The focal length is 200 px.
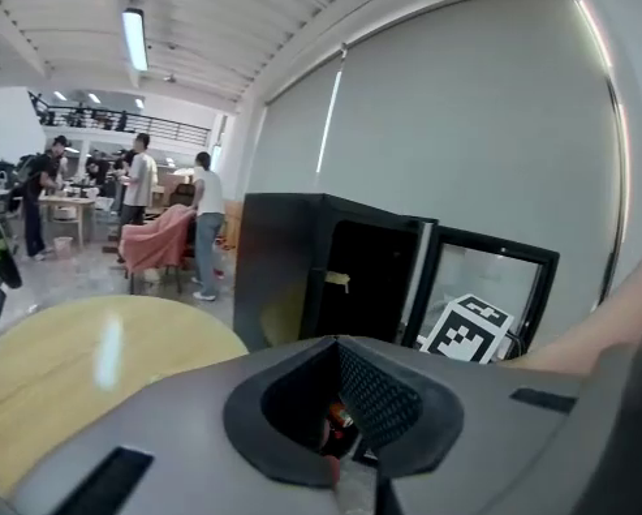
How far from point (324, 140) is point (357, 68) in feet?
2.144

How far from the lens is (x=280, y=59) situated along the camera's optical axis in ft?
5.496

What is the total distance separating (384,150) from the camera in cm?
103.0

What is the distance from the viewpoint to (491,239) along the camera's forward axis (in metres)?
0.398

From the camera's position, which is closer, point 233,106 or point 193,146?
point 233,106

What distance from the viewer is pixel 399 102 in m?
0.914

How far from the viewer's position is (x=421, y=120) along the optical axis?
0.835 meters

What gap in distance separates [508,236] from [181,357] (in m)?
1.109

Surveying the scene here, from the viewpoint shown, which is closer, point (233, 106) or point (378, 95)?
point (378, 95)

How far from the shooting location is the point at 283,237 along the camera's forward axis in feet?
1.150

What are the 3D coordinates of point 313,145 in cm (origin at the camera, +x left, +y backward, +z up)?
(7.6, -156.1, 97.8)

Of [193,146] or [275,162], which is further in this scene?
[193,146]

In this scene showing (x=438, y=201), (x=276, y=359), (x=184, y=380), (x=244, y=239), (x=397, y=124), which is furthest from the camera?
(x=397, y=124)

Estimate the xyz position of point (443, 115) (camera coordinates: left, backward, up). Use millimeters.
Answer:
(-615, -739, 710)

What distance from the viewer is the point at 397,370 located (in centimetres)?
7.1

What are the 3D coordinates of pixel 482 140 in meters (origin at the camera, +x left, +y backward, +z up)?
(-0.718, -0.625, 0.512)

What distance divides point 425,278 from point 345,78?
169.1cm

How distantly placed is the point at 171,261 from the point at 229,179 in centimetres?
174.5

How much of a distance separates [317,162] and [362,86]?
0.692 meters

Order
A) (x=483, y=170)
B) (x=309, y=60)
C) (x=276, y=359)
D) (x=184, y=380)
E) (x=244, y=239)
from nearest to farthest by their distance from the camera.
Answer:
1. (x=184, y=380)
2. (x=276, y=359)
3. (x=244, y=239)
4. (x=483, y=170)
5. (x=309, y=60)

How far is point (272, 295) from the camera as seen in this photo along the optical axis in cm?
37.9

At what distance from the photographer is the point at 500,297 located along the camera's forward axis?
0.433m

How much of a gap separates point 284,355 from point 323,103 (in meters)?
1.958
